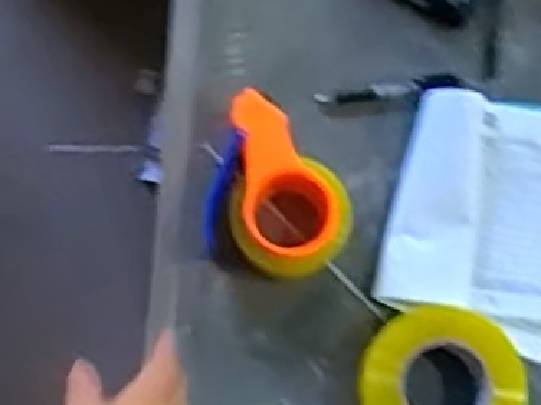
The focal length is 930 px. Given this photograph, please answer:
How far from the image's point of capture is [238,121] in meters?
0.837

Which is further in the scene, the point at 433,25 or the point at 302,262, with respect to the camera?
the point at 433,25

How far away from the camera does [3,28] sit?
4.630 feet

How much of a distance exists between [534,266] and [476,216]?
0.236ft

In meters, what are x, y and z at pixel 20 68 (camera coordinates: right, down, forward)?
(-0.374, -0.201, 1.398)

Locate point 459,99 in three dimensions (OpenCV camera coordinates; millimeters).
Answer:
(180, -97, 891)

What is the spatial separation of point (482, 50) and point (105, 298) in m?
0.690

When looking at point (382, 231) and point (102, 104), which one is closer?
point (382, 231)

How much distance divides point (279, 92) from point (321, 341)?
0.813 ft

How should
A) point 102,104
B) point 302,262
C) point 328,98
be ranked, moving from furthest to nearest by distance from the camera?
point 102,104
point 328,98
point 302,262

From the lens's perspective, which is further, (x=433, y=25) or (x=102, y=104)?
(x=102, y=104)

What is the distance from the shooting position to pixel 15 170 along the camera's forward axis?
1.367 meters

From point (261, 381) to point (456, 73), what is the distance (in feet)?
1.149

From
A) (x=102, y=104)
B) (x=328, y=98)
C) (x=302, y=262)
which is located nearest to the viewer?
(x=302, y=262)

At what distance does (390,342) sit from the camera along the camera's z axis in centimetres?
80.8

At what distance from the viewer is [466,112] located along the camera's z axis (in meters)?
0.888

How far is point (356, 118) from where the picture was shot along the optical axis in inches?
35.58

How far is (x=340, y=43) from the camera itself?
0.924 meters

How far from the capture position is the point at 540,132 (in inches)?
35.51

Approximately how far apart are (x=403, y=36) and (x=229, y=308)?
317mm

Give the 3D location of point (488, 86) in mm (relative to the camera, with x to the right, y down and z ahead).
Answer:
(210, -111, 904)

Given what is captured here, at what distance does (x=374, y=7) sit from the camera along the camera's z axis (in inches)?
36.70
